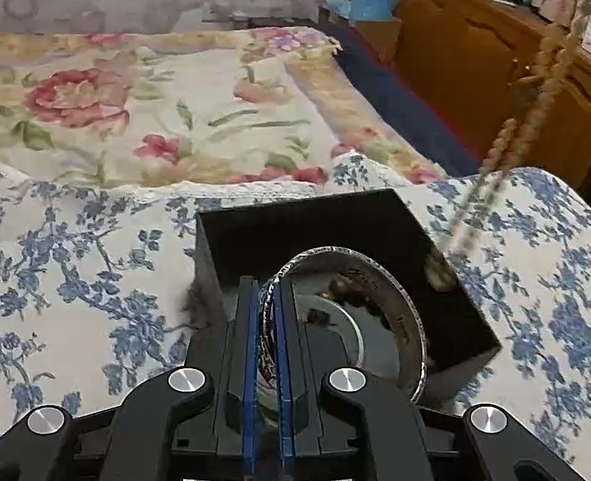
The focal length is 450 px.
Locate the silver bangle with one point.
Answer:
(352,317)

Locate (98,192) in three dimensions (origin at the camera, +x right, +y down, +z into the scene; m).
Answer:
(-0.297, -0.067, 0.638)

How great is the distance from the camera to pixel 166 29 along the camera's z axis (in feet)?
6.10

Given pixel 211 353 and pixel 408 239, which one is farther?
pixel 408 239

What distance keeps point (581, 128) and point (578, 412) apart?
4.065 feet

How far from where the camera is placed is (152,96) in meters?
0.97

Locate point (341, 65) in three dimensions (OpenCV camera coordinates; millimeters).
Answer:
(140, -502, 1242)

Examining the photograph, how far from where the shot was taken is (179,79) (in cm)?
104.3

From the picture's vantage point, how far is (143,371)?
0.23 meters

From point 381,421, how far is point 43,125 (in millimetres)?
949

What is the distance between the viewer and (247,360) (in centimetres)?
9.1

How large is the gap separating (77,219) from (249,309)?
57.2cm

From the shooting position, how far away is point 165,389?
0.08 metres

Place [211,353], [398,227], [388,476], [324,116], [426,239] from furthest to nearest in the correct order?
[324,116], [398,227], [426,239], [211,353], [388,476]

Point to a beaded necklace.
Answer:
(553,44)

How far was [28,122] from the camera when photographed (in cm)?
80.7

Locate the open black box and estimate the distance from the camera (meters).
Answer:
[316,225], 0.280 meters

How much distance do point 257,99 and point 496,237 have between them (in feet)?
2.59

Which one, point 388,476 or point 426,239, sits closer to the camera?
point 388,476

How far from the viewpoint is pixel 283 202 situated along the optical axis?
26.0 cm
